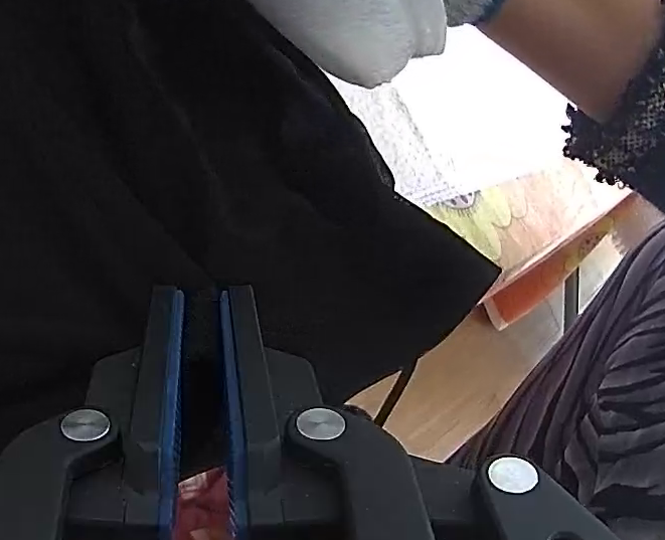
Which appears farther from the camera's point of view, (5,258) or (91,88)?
(91,88)

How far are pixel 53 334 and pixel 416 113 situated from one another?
0.646 ft

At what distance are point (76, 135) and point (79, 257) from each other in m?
0.033

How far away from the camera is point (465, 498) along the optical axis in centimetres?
7.7

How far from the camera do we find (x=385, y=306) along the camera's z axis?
18.1 cm

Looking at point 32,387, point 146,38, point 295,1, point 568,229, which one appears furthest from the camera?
point 568,229

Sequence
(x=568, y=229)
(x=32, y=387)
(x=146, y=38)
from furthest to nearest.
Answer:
(x=568, y=229) → (x=146, y=38) → (x=32, y=387)

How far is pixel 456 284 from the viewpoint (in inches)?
7.74

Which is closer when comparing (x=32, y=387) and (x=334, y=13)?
(x=32, y=387)

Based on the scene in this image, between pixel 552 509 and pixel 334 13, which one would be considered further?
pixel 334 13

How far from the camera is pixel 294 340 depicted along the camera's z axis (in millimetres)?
157

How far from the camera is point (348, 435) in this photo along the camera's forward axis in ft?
0.268

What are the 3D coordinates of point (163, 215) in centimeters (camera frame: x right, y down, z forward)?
(-4.2, -1.3, 14.8)

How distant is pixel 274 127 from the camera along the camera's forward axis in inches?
7.11

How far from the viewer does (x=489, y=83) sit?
1.139 ft

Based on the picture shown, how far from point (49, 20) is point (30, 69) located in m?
0.022

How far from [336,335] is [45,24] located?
0.385 feet

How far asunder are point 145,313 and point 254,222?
0.138ft

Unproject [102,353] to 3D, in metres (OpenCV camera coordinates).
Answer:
(-0.047, 0.019, 0.123)

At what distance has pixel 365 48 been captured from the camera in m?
0.145

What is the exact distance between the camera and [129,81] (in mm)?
152

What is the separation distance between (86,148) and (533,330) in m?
0.878

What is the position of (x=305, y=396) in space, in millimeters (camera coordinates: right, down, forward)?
(-4, 20, 95)
